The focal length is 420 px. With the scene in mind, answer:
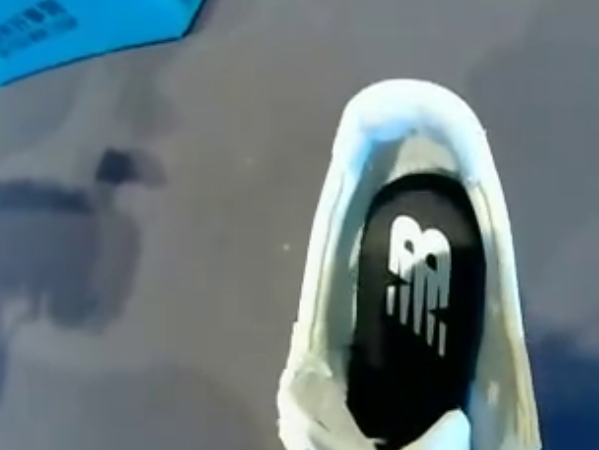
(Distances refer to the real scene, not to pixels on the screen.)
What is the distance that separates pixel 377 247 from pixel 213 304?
0.112m

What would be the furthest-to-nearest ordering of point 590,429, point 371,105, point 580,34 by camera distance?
point 580,34, point 590,429, point 371,105

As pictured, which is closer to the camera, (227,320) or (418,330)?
(418,330)

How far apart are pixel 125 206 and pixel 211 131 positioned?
7.9cm

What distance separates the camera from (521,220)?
20.8 centimetres

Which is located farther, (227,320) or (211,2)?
(211,2)

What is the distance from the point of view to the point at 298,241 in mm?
238

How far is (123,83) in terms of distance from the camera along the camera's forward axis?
1.014 feet

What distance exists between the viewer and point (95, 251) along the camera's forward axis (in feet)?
0.919

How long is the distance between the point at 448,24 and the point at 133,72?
237mm

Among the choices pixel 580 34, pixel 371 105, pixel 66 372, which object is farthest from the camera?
pixel 66 372

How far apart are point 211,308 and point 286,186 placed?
0.277 feet

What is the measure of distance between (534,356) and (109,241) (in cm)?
28.5

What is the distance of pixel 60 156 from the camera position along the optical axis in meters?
0.314

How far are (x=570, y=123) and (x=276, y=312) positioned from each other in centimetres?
21.1

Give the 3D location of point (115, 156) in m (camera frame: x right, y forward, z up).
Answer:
(-0.140, 0.293, 0.058)

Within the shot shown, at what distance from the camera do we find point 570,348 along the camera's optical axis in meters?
0.185

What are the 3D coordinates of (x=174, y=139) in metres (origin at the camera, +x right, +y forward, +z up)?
(-0.088, 0.279, 0.063)

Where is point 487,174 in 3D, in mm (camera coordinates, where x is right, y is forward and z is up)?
(58, 123, 18)

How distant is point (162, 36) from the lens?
0.301 m

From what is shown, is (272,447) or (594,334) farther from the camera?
(272,447)

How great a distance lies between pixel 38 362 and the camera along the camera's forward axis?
282 millimetres

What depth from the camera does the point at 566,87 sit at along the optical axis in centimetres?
21.7
